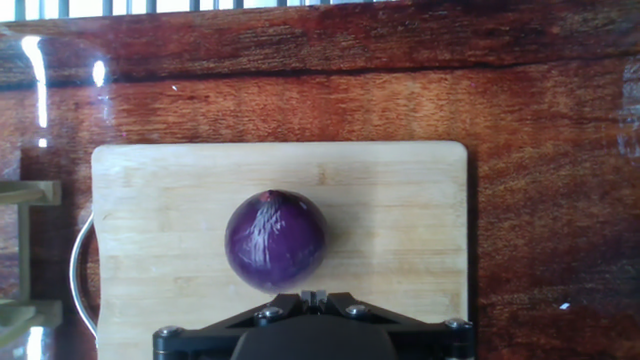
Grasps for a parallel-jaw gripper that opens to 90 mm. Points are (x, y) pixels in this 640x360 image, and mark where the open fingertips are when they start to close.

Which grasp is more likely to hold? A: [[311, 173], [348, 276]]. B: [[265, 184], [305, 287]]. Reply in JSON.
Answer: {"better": "B", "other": "slips"}

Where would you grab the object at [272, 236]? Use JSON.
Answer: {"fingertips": [[251, 190], [300, 289]]}

